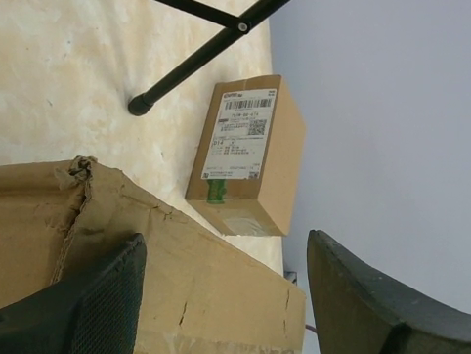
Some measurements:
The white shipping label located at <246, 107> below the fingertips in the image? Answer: No.
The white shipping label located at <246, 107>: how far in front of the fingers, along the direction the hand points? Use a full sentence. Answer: Along the gripper's pointing direction, the white shipping label located at <246, 107> lies ahead of the fingertips by 34.1 cm.
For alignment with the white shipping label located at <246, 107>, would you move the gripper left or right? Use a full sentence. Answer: To bring the tool in line with the white shipping label located at <246, 107>, nudge it right.
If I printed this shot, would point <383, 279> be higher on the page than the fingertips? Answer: No.
